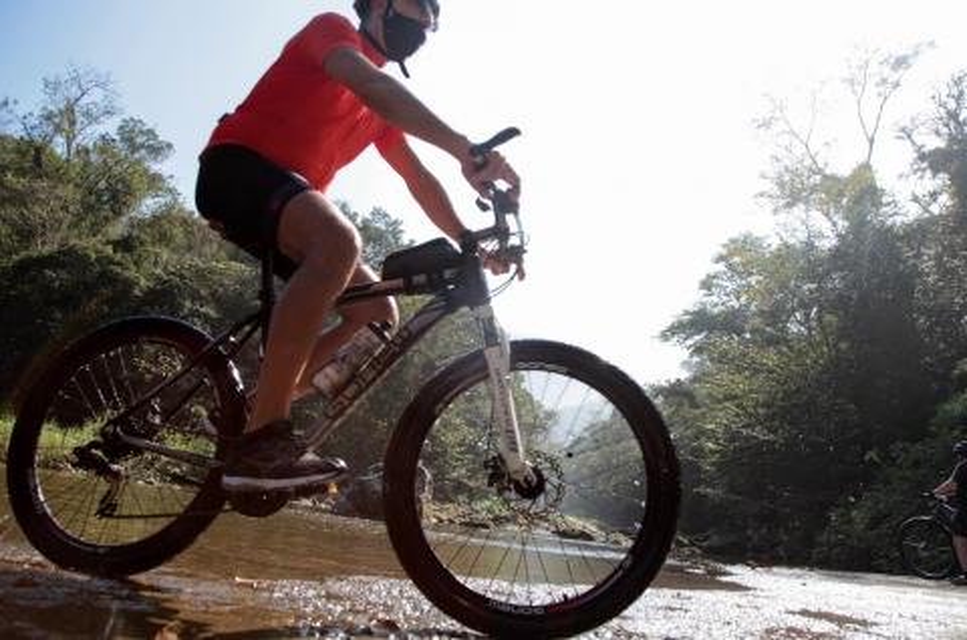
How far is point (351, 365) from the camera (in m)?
2.803
